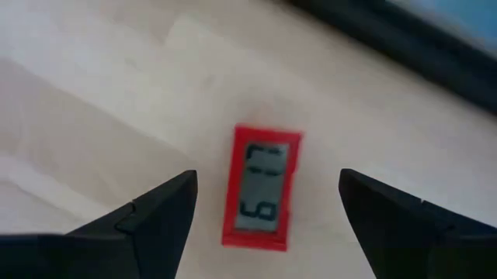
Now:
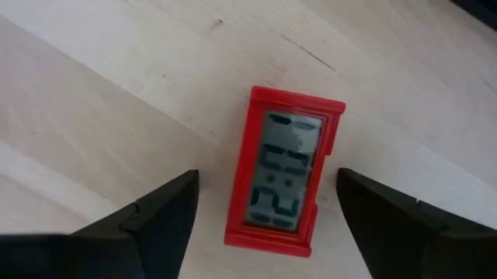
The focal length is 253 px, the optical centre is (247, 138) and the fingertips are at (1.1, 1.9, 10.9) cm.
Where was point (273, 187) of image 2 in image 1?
[256, 199]
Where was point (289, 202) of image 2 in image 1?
[268, 210]
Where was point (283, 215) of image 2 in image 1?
[264, 220]
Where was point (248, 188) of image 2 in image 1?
[237, 201]
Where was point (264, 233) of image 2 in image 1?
[251, 235]
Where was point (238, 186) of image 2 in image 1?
[226, 199]
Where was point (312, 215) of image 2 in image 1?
[286, 219]
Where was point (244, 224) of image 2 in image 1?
[236, 228]
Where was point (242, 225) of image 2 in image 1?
[235, 230]
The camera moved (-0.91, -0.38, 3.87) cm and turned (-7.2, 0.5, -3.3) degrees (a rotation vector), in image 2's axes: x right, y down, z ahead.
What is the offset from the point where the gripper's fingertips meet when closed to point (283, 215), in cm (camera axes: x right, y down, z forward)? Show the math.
In image 1: (264, 220)
Lens distortion: small
Without the rotation = (264, 220) rotated by (7.2, -0.5, 3.3) degrees = (258, 187)
Disparity in y = 187 - 215 = -28 px
Pixels from centre = 187 - 138 = 49 px
Depth = (focal length * move down - pixels from centre * move ahead) / disparity = (253 * (-0.38) - 49 * 3.87) / (-28) = (-96.14 - 189.63) / (-28) = -285.77 / (-28) = 10.2 cm
Right of the camera = (x - centre x) * depth / focal length = (283 - 247) * 10.2 / 253 = 1.5 cm
Down from the camera = (y - centre y) * depth / focal length = (215 - 138) * 10.2 / 253 = 3.1 cm
From the fingertips = (right, down, depth) - fingertips = (1.5, 3.1, 10.2) - (1.1, 1.9, 10.9) = (0.4, 1.2, -0.7) cm
Between the fingers? yes
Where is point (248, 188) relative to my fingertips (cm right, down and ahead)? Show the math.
In image 1: (237, 201)
Lens distortion: small
Without the rotation = (237, 201) rotated by (7.2, -0.5, 3.3) degrees = (232, 167)
Disparity in y = 167 - 188 = -21 px
Pixels from centre = 167 - 138 = 29 px
Depth = (focal length * move down - pixels from centre * move ahead) / disparity = (253 * (-0.38) - 29 * 3.87) / (-21) = (-96.14 - 112.23) / (-21) = -208.37 / (-21) = 9.9 cm
Right of the camera = (x - centre x) * depth / focal length = (248 - 247) * 9.9 / 253 = 0.0 cm
Down from the camera = (y - centre y) * depth / focal length = (188 - 138) * 9.9 / 253 = 2.0 cm
From the fingertips = (right, down, depth) - fingertips = (0.0, 2.0, 9.9) - (1.1, 1.9, 10.9) = (-1.1, 0.1, -1.0) cm
Between the fingers? yes
